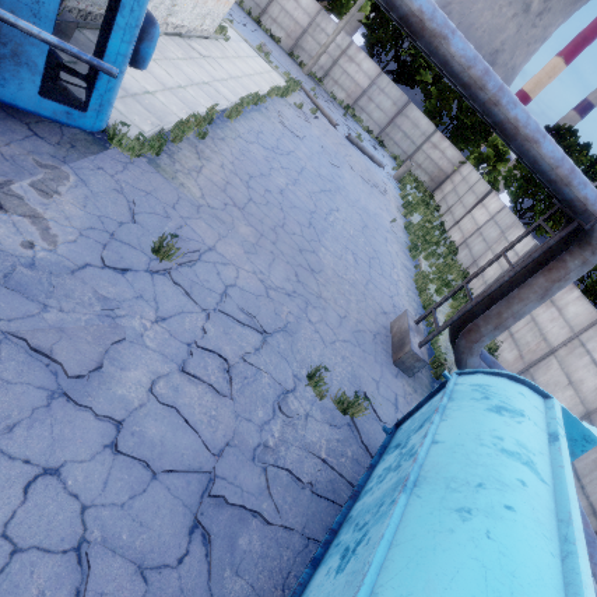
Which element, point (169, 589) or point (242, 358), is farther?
point (242, 358)

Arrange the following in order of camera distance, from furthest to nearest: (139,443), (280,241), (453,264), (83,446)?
(453,264), (280,241), (139,443), (83,446)

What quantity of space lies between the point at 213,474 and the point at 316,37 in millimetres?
32826

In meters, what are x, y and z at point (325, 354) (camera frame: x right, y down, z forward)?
(0.53, 1.02, 8.28)

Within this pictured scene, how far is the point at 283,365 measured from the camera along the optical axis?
24.1ft

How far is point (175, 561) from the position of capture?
4.33 metres

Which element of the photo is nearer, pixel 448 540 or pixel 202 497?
pixel 448 540

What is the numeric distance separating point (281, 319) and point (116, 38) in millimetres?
4851

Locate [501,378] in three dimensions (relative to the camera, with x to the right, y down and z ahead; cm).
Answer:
(292, 113, 621)

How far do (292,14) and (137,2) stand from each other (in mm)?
29170

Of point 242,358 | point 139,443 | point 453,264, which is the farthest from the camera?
point 453,264

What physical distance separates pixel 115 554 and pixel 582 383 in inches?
506

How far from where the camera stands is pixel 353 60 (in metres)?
31.2

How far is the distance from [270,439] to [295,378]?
56.0 inches

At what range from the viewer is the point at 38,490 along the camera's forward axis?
4006 mm

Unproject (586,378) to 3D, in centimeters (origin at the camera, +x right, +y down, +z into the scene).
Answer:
(836, 230, 1235)

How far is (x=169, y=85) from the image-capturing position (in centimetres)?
1203

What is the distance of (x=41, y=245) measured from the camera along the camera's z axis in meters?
5.72

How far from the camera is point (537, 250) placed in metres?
8.67

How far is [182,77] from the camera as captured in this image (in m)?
13.1

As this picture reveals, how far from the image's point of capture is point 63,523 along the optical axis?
3.96 m

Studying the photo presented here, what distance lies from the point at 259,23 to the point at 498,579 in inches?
1372
